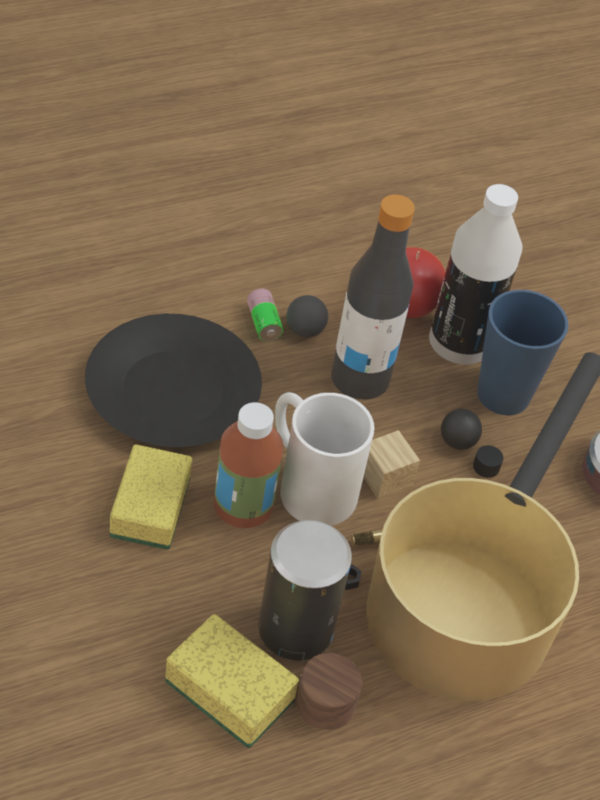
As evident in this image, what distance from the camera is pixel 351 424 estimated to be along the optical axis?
4.555 ft

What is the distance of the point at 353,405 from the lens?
1.370 m

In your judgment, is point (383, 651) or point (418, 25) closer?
point (383, 651)

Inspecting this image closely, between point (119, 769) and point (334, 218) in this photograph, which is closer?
point (119, 769)

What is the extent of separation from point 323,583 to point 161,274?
1.610 ft

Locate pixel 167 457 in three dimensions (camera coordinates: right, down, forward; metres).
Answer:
(-0.121, 0.052, 1.391)

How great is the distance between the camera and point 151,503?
1.356m

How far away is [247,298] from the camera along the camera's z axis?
156.0cm

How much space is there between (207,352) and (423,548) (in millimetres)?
301

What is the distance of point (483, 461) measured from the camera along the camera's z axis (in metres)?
1.451

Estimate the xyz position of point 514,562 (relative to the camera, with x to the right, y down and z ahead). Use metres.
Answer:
(0.195, 0.148, 1.388)

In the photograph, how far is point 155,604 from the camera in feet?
4.357

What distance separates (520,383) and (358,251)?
27.2 cm

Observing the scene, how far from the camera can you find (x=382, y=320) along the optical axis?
1.422 m

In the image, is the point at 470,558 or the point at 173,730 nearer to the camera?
the point at 173,730

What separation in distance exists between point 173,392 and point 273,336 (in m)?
0.126

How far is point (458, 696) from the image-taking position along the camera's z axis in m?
1.295
